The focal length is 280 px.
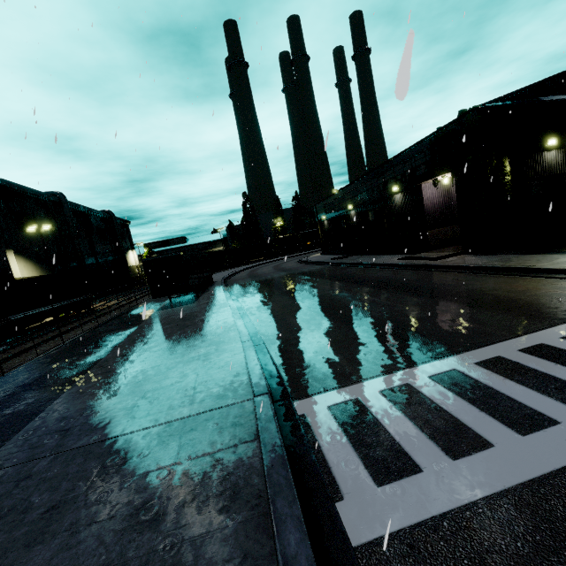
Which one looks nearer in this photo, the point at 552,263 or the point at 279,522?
the point at 279,522

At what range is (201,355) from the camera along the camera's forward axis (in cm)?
873

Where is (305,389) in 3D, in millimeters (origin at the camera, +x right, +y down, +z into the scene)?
(479, 2262, 6008)

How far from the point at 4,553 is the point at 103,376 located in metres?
5.79

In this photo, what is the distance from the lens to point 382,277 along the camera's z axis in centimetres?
1714

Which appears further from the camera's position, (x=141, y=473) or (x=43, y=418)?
(x=43, y=418)

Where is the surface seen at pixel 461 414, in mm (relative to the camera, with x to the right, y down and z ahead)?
(2762, 2036, 4387)

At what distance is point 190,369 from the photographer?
7.73 metres

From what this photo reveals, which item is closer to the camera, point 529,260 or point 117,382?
point 117,382

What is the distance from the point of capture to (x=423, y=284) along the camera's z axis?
13.3m

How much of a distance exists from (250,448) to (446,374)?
13.0 ft

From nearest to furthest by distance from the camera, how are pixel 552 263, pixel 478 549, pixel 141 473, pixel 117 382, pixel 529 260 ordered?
pixel 478 549, pixel 141 473, pixel 117 382, pixel 552 263, pixel 529 260

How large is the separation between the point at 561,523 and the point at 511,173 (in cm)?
1859

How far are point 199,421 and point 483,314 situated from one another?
8.08 meters

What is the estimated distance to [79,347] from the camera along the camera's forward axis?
561 inches

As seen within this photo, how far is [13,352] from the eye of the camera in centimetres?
1519

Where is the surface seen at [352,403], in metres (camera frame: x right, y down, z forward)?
(1.28, 2.22, 5.21)

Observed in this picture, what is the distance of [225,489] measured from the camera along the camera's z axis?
3.53 meters

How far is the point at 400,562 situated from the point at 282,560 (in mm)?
1102

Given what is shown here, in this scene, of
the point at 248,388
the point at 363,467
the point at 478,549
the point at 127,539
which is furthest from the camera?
the point at 248,388

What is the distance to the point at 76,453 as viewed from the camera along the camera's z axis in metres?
4.92

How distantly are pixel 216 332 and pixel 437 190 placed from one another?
743 inches

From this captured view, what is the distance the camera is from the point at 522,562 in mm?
2459
